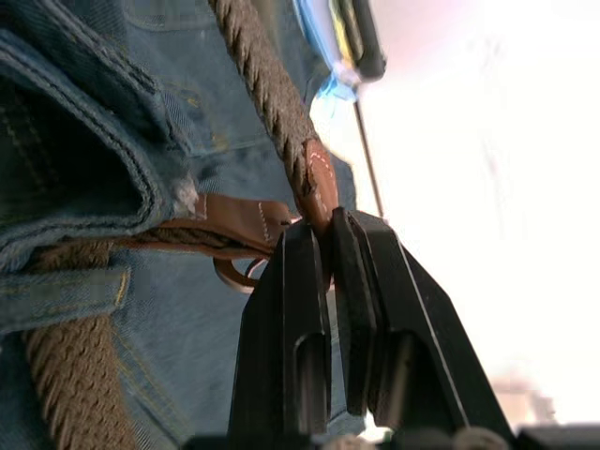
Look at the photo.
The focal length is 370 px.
Question: how far is it pixel (x=504, y=232) to pixel (x=67, y=322)
In cm, please. Round it.
Answer: Roughly 65 cm

Question: how far is it pixel (x=194, y=371) to pixel (x=135, y=19)
In cm, please. Round it.
Answer: Roughly 20 cm

Question: how far is it pixel (x=357, y=348) to pixel (x=73, y=412)
In cm, please. Round it.
Answer: Roughly 11 cm

